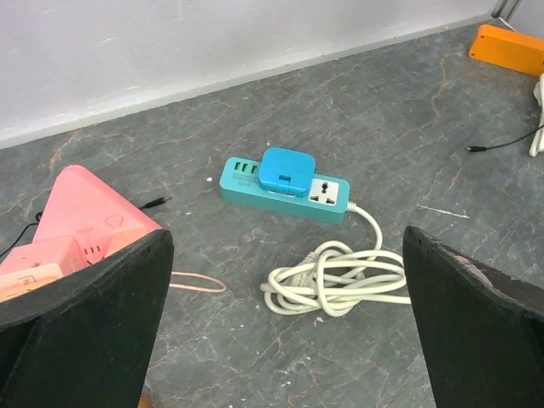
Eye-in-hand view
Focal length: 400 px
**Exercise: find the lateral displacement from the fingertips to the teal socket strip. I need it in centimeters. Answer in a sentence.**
That's 3.9 cm to the right.

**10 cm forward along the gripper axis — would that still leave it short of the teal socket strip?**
yes

